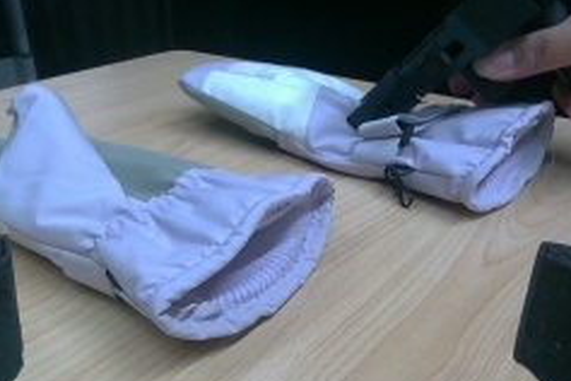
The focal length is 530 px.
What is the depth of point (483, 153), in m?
0.270
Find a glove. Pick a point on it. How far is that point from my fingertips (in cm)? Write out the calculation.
Where the fingertips would meet: at (264, 276), depth ≈ 11.4 cm
Glove: at (461, 153), depth ≈ 27.6 cm
Forward = object depth - fingertip depth = 27.6 - 11.4 = 16.2 cm
Right of the fingertips ≈ 11.8 cm
Down from the fingertips ≈ -5.4 cm
Total distance = √(forward² + right² + down²) = √(16.2² + 11.8² + (-5.4)²) = 20.8 cm
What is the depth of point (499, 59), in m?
0.278
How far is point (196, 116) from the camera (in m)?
0.426
